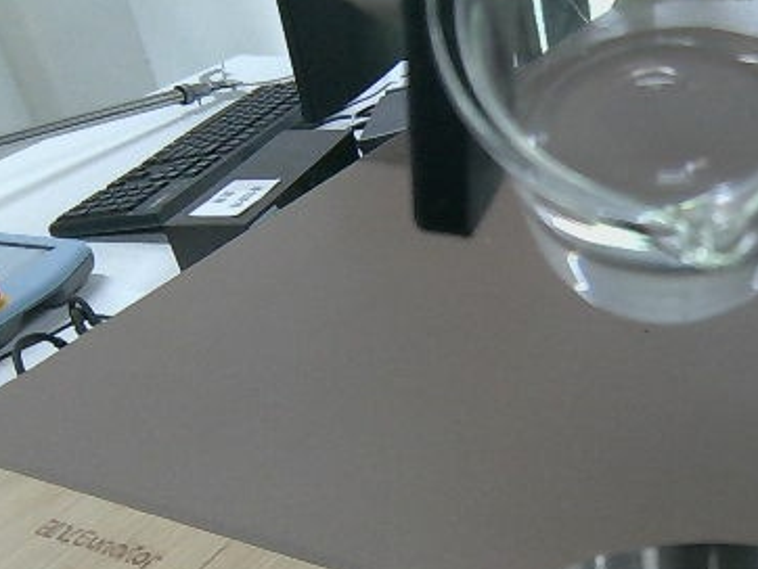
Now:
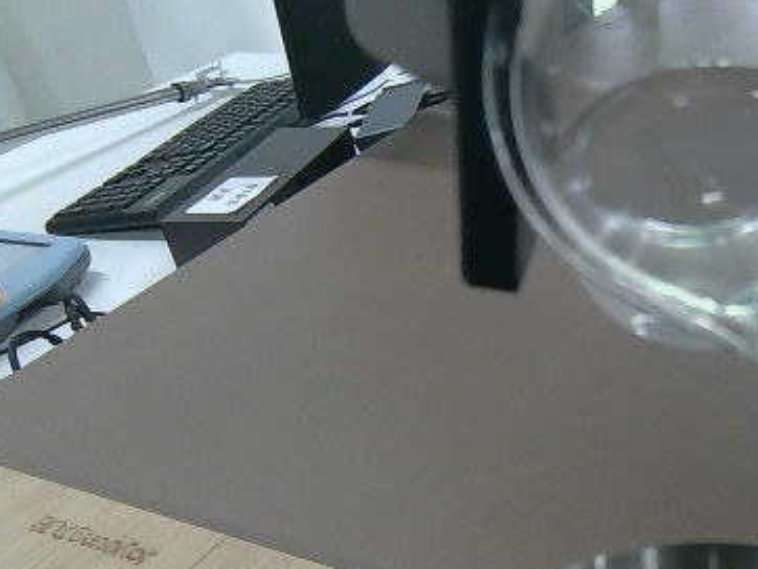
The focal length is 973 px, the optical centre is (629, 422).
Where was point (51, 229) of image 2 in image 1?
[54, 231]
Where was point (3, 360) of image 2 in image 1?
[7, 363]
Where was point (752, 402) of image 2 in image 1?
[757, 405]
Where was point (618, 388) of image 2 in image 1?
[623, 391]
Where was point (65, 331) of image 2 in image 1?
[70, 334]
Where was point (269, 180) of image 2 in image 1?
[272, 183]
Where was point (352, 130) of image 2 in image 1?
[356, 133]
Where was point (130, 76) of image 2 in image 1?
[133, 78]
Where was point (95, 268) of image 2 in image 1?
[99, 271]
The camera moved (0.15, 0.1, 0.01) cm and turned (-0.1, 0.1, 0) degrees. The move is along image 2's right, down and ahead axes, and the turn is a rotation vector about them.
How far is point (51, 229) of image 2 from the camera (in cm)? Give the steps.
Match in image 1: (54, 231)
Lens distortion: small
With the camera's turn undone = (54, 231) rotated by (0.1, -0.1, 0) degrees = (52, 229)
Disparity in x = 52 - 51 = 1 px, too small to triangulate
Estimated depth: about 98.0 cm
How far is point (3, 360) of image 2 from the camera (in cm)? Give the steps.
Match in image 1: (7, 363)
Lens distortion: small
With the camera's turn undone = (7, 363) rotated by (0.1, -0.1, 0) degrees = (5, 361)
Disparity in x = 5 - 3 = 2 px, too small to triangulate
Estimated depth: about 76.2 cm
